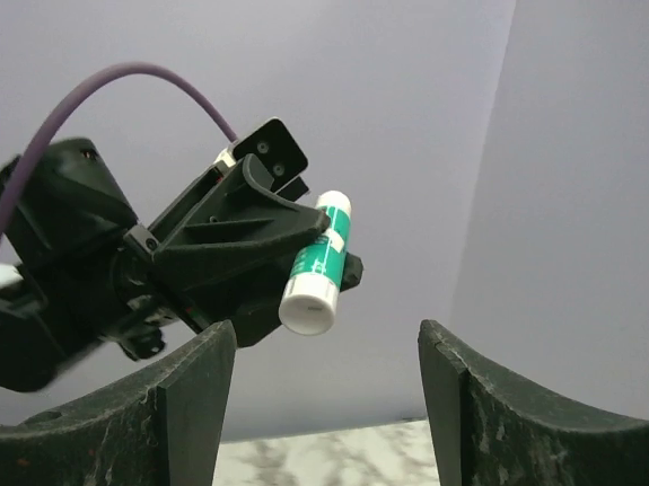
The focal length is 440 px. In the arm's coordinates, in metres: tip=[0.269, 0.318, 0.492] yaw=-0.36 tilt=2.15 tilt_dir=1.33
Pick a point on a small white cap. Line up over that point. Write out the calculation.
Small white cap: pixel (308, 307)
Going straight down, the gripper lands at: (325, 331)
Error right in the image ≈ -0.006 m
Error up in the image ≈ 0.002 m
Image right, in the arm's axes = (cos(yaw), sin(yaw)) = (cos(-0.36), sin(-0.36)) = (0.936, -0.352)
Image up, in the arm's axes = (-sin(yaw), cos(yaw)) = (0.352, 0.936)
Move = error right × image right + error up × image up = -0.006 × (0.936, -0.352) + 0.002 × (0.352, 0.936) = (-0.005, 0.004) m
Target = tip + move = (0.269, 0.318) + (-0.005, 0.004) = (0.264, 0.322) m
Length of the move = √((-0.005)² + 0.004²) = 0.006 m
Lined up before the move (within 0.02 m)? 0.006 < 0.02, so yes
